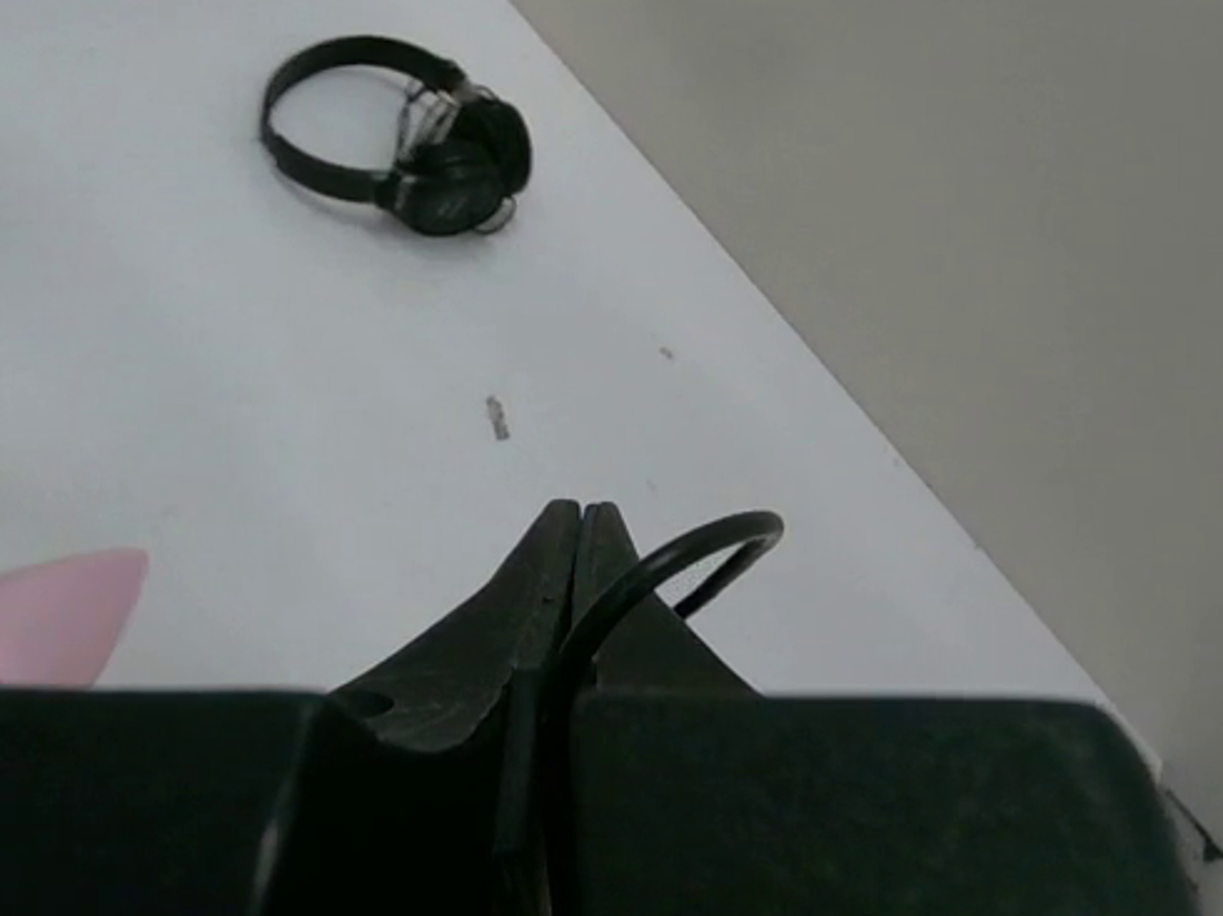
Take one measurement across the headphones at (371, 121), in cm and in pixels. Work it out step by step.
Actual size ≈ 18.0 cm
Endpoints: (270, 82), (526, 181)
Size in pixels = √((526 - 270)² + (181 - 82)²) = 274 px
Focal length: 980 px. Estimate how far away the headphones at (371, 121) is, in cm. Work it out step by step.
Depth = focal length × actual size / size in pixels = 980 × 18.0 / 274 = 64.4 cm
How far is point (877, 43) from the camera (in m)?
0.69
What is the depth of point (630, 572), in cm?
11.0
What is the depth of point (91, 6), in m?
0.61
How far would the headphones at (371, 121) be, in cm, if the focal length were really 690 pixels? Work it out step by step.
Depth = focal length × actual size / size in pixels = 690 × 18.0 / 274 = 45.3 cm
